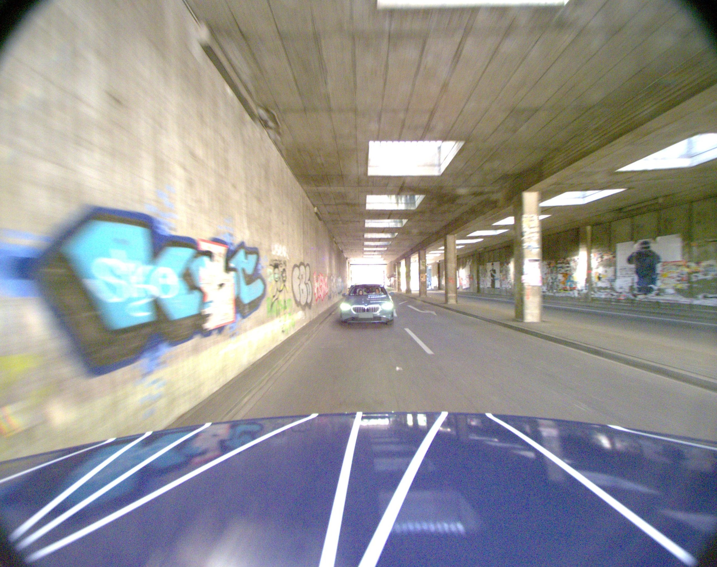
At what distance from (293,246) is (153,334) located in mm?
5583

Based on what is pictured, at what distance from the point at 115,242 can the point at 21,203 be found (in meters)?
0.61

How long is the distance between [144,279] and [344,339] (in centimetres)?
562

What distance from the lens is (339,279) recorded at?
2233 cm

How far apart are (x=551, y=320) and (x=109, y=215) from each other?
11974mm

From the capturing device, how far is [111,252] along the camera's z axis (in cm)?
215

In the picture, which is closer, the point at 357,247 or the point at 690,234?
the point at 690,234

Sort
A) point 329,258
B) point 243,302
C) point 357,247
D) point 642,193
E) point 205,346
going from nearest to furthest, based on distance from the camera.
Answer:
point 205,346 → point 243,302 → point 642,193 → point 329,258 → point 357,247

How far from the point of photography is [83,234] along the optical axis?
192 centimetres

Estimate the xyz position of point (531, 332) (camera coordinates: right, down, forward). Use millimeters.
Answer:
(4739, 1270, 6957)

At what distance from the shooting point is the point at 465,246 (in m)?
25.2

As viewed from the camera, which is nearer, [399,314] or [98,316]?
[98,316]

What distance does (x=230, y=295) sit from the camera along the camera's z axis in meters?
4.00

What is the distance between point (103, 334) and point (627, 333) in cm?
1090

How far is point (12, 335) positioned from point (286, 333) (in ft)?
17.7

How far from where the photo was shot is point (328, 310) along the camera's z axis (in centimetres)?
1486

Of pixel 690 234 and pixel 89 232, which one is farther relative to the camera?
pixel 690 234

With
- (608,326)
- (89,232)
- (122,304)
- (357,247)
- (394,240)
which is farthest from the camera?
(357,247)

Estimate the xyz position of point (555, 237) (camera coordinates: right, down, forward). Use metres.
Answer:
(13.53, -3.36, 17.43)

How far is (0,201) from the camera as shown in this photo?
149 centimetres

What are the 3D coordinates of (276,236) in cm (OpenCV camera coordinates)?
(-208, -123, 627)

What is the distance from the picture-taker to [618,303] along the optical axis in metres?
13.3

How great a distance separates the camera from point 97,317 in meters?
2.02
